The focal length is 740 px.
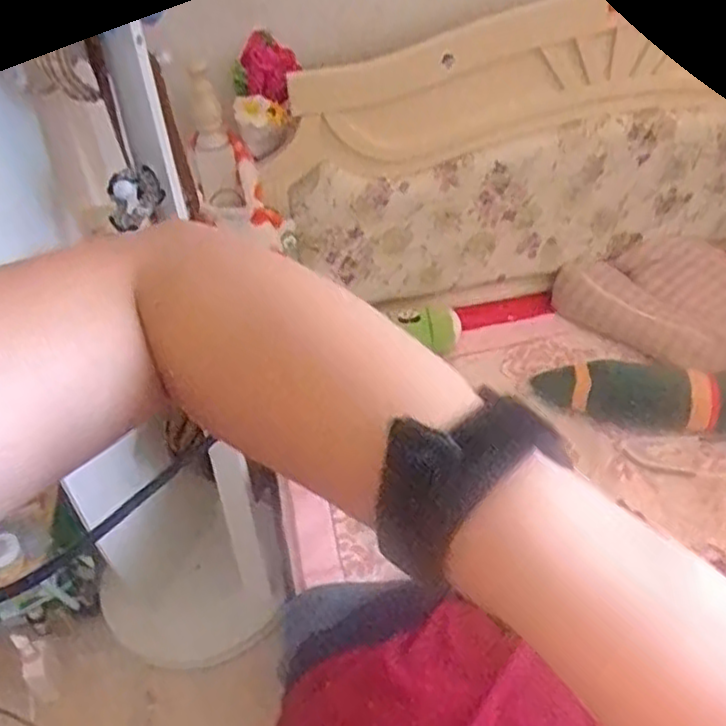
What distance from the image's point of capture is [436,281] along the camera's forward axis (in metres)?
1.392

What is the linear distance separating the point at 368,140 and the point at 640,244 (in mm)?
586

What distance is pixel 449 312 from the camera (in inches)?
54.47

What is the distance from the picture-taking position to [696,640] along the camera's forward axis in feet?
0.580

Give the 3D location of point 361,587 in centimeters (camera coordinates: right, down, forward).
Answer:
(-0.2, 31.9, 105.5)

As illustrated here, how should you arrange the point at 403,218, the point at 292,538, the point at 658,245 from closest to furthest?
1. the point at 292,538
2. the point at 403,218
3. the point at 658,245

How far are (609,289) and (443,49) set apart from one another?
545 millimetres

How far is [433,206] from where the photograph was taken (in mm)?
1298

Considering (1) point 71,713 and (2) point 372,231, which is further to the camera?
(1) point 71,713

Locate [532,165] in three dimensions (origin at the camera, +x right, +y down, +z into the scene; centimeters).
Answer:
(29.0, -33.7, 126.7)

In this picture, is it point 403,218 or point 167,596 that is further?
point 167,596

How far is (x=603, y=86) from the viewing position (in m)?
1.230

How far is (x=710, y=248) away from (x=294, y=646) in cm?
106.8

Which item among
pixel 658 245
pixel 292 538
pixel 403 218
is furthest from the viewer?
pixel 658 245

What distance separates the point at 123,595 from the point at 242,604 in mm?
238

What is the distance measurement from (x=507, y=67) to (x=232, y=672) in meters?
1.250

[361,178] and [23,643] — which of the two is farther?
[23,643]

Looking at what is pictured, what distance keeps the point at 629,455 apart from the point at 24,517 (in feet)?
3.416

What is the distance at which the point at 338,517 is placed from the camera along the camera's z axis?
115.8 centimetres

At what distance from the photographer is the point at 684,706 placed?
172 millimetres

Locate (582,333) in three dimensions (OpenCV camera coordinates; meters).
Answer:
(0.416, -0.056, 1.405)

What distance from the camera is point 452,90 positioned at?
1.184 meters

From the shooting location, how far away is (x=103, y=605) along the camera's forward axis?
1492mm
